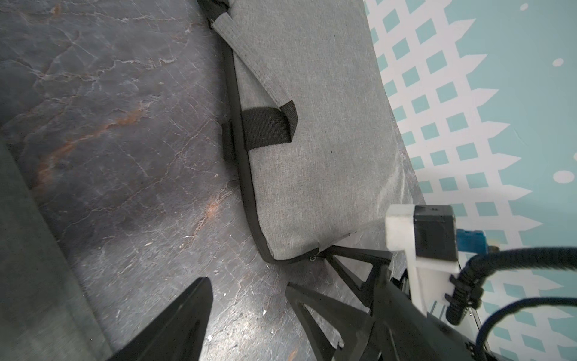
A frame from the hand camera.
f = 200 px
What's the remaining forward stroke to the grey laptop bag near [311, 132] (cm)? 17.2 centimeters.
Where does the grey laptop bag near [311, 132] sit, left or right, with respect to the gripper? Right.
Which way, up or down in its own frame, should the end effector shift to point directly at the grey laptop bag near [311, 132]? Up.
